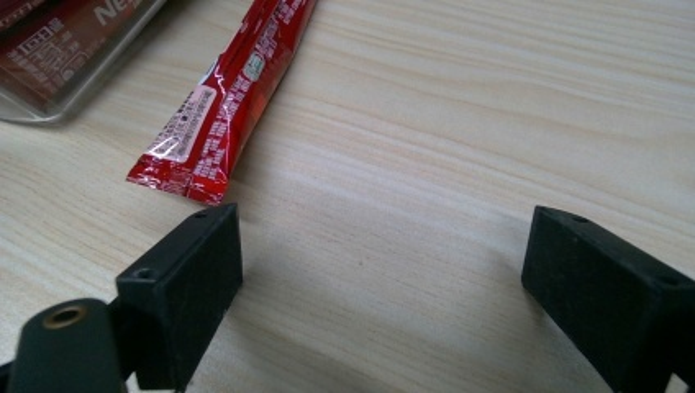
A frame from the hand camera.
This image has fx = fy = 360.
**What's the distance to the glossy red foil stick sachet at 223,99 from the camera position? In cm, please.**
10.5 cm

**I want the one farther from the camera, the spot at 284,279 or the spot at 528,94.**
the spot at 528,94

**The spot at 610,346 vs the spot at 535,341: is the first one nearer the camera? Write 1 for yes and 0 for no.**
1

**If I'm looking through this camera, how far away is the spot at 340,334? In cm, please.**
9.3 cm

